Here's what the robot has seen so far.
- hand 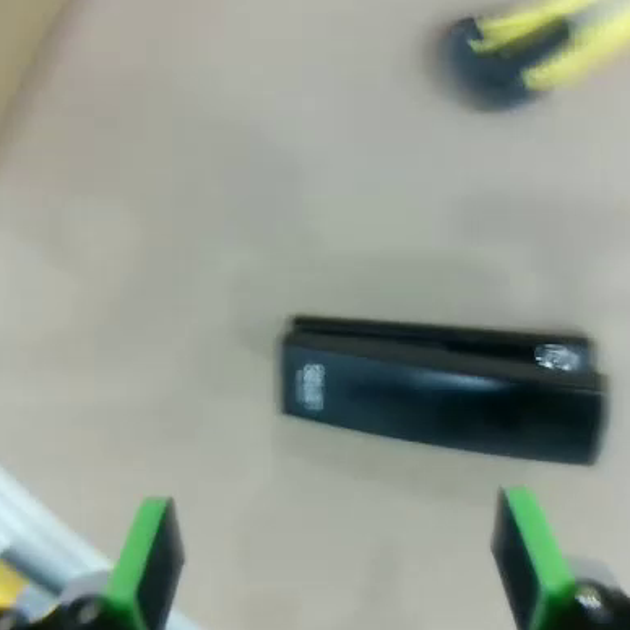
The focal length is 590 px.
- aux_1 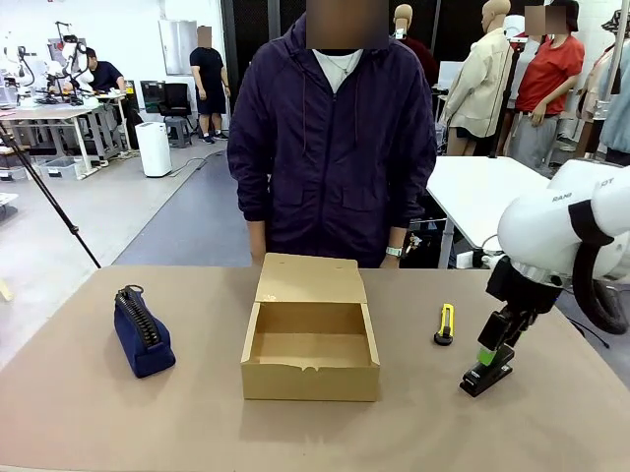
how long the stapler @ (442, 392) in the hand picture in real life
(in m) 0.112m.
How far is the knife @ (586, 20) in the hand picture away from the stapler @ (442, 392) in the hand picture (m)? 0.148m.
